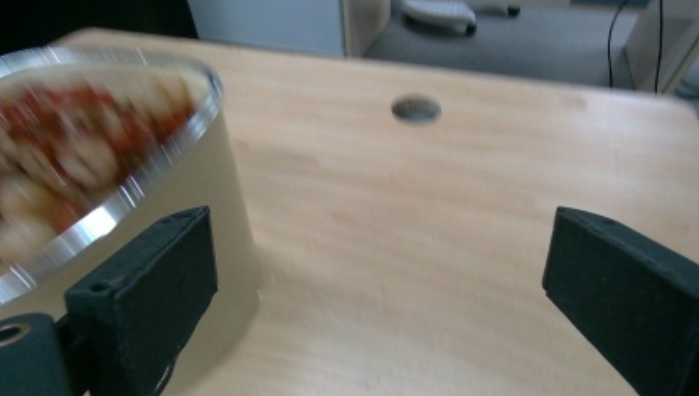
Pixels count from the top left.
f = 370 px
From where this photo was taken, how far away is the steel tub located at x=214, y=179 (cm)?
16.1 centimeters.
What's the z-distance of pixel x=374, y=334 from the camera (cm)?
21.4 centimeters.
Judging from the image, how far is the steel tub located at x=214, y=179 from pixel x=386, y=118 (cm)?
22.9 centimeters.
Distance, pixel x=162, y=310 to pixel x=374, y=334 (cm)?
16.5 centimeters.
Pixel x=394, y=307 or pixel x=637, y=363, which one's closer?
Pixel x=637, y=363.
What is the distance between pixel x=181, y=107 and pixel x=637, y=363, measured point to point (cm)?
19.0 centimeters.
